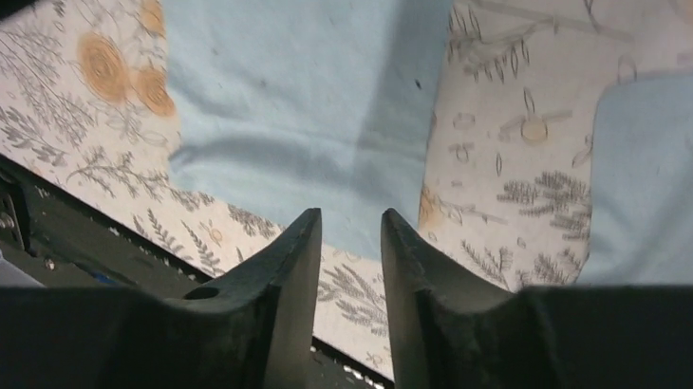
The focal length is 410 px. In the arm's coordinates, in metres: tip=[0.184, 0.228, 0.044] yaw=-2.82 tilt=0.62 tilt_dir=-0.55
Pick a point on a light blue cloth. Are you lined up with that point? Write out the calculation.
Light blue cloth: at (308, 42)
Spot straight below the gripper: (389, 173)
Gap right in the image ≈ -0.039 m
Gap up in the image ≈ 0.055 m
Image right, in the arm's axes = (cos(yaw), sin(yaw)) = (cos(-2.82), sin(-2.82)) = (-0.949, -0.316)
Image up, in the arm's axes = (-sin(yaw), cos(yaw)) = (0.316, -0.949)
Move = gap right * image right + gap up * image up = -0.039 * (-0.949, -0.316) + 0.055 * (0.316, -0.949) = (0.054, -0.040) m
Target = tip + move = (0.184, 0.228) + (0.054, -0.040) = (0.238, 0.188) m
Distance to move = sqrt(0.054^2 + (-0.040)^2) = 0.067 m
Lined up (within 0.02 m)? 0.067 >= 0.02, so no
